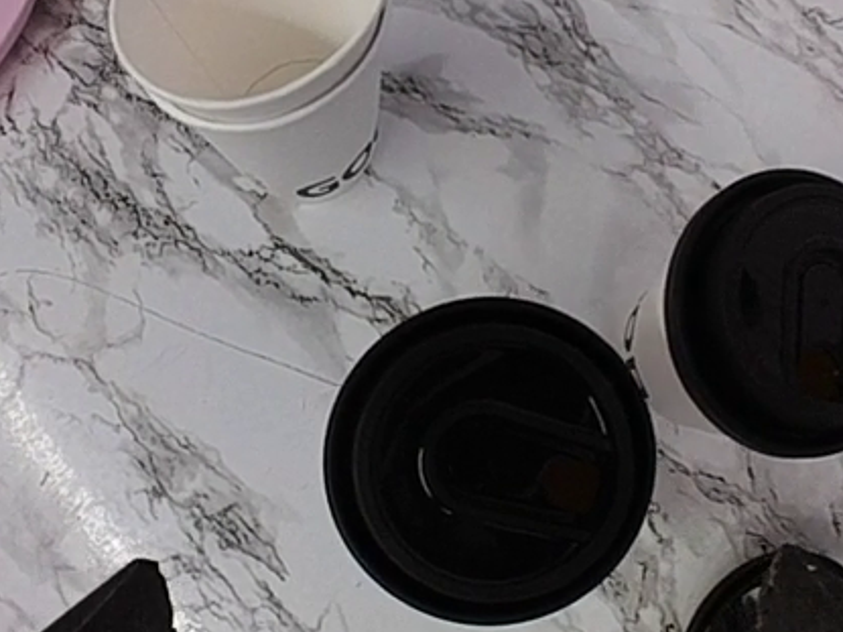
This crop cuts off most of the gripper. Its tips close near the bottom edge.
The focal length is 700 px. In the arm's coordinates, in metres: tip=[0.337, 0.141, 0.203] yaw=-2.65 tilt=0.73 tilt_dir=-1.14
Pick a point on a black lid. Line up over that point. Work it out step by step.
Black lid: at (488, 448)
Going straight down, the gripper lands at: (450, 540)
Offset right in the image ≈ 0.010 m
Offset up in the image ≈ 0.023 m
Image right, in the arm's axes = (cos(yaw), sin(yaw)) = (cos(-2.65), sin(-2.65)) = (-0.882, -0.472)
Image up, in the arm's axes = (-sin(yaw), cos(yaw)) = (0.472, -0.882)
Move = offset right · image right + offset up · image up = 0.010 · (-0.882, -0.472) + 0.023 · (0.472, -0.882) = (0.002, -0.025) m
New position = tip + move = (0.337, 0.141) + (0.002, -0.025) = (0.339, 0.116) m
Distance to move = √(0.002² + (-0.025)²) = 0.025 m
Lined up to begin with (within 0.02 m)? 0.025 ≥ 0.02, so no
